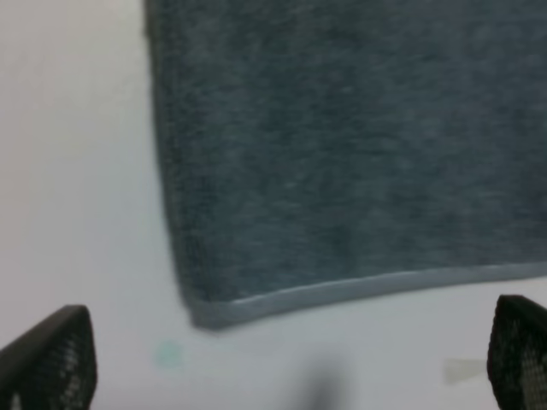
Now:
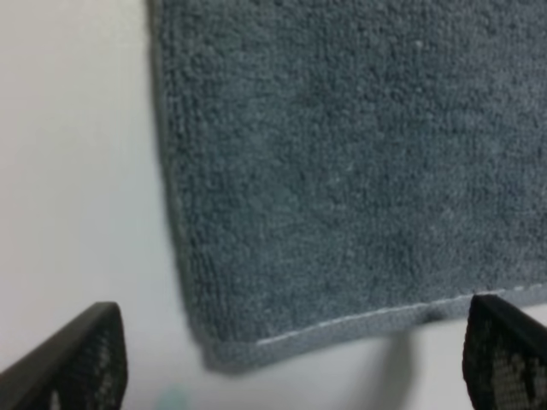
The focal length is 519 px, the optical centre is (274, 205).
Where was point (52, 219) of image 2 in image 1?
[84, 210]
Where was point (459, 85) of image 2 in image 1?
[378, 119]
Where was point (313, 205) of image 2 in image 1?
[273, 202]
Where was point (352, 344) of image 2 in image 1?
[306, 314]
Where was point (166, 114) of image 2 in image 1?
[168, 135]
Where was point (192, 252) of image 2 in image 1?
[183, 235]
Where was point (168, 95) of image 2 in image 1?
[170, 122]
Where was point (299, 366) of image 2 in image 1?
[265, 330]
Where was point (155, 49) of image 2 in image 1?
[161, 91]
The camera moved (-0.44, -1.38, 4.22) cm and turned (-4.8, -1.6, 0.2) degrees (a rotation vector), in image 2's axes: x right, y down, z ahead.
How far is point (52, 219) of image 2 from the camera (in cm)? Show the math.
Same point in image 1: (84, 210)
Lens distortion: small
With the camera's turn undone = (84, 210) rotated by (4.8, 1.6, -0.2) degrees = (100, 167)
Disparity in y = 167 − 219 = -52 px
Pixels from centre = 167 − 205 = -38 px
Depth = (focal length × move down − pixels from centre × move ahead) ÷ disparity = (519 × (-1.38) − (-38) × 4.22) ÷ (-52) = (-716.22 − (-160.36)) ÷ (-52) = -555.86 ÷ (-52) = 10.7 cm
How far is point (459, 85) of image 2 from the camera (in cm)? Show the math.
Same point in image 1: (378, 119)
Lens distortion: small
With the camera's turn undone = (378, 119) rotated by (4.8, 1.6, -0.2) degrees = (395, 73)
Disparity in x = 395 − 459 = -64 px
Pixels from centre = 395 − 274 = 121 px
Depth = (focal length × move right − pixels from centre × move ahead) ÷ disparity = (519 × (-0.44) − 121 × 4.22) ÷ (-64) = (-228.36 − 510.62) ÷ (-64) = -738.98 ÷ (-64) = 11.5 cm
